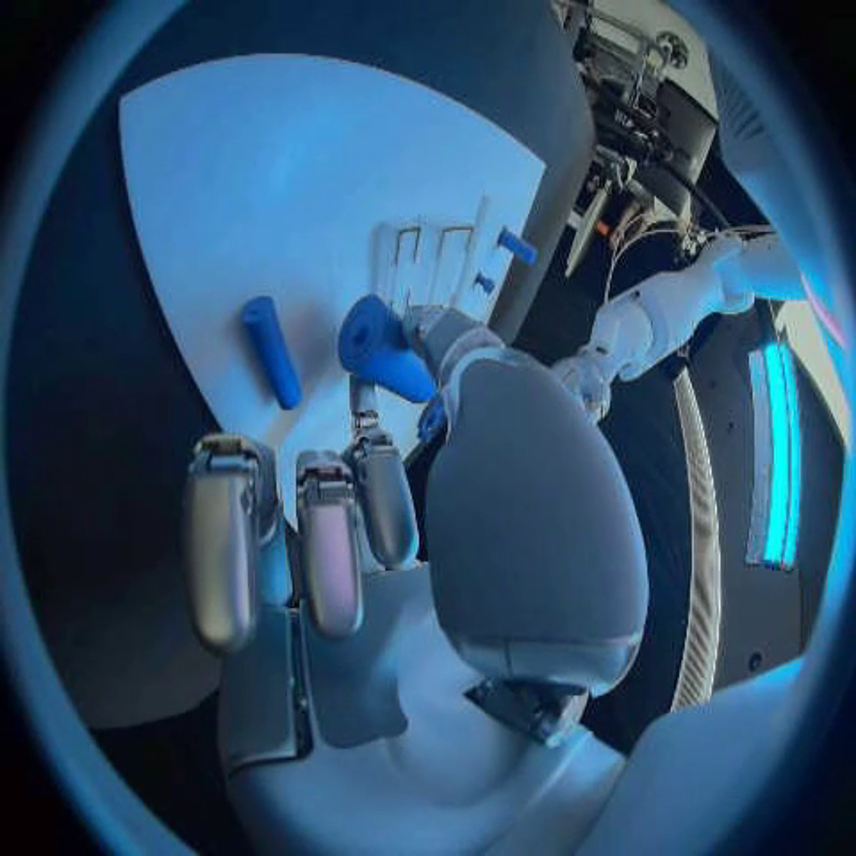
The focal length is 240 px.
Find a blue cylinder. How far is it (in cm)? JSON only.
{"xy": [271, 350], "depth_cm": 8.9}
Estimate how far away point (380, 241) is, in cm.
12.5
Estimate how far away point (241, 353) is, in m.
0.092
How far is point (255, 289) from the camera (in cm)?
8.2
